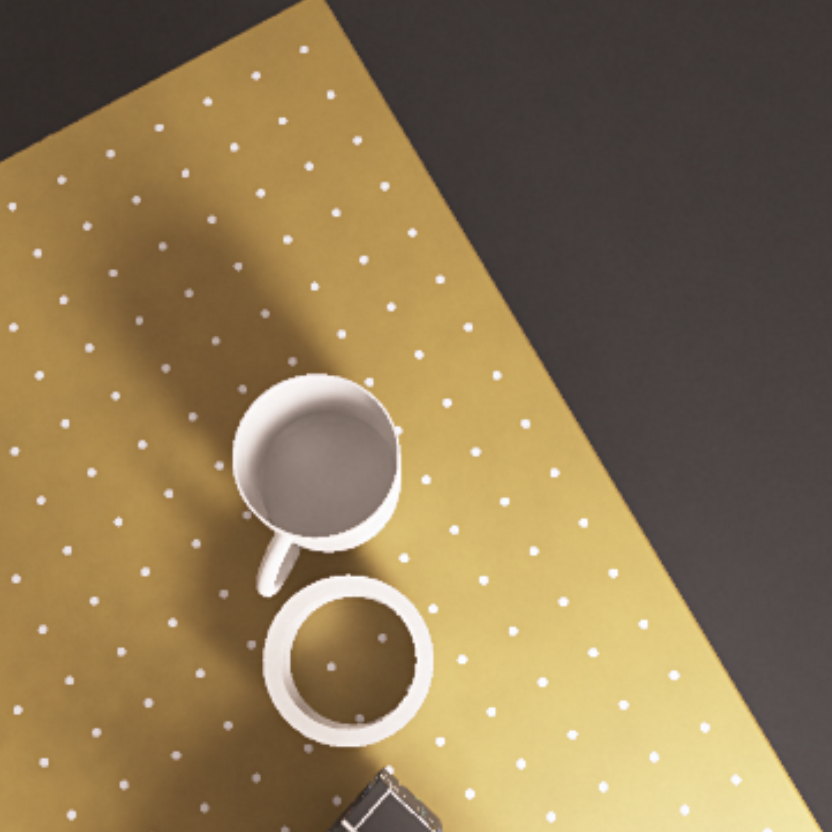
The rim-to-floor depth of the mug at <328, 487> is 8.4 cm.
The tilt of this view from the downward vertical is 12°.
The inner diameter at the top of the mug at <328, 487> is 8.7 cm.
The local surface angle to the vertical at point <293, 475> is 90°.
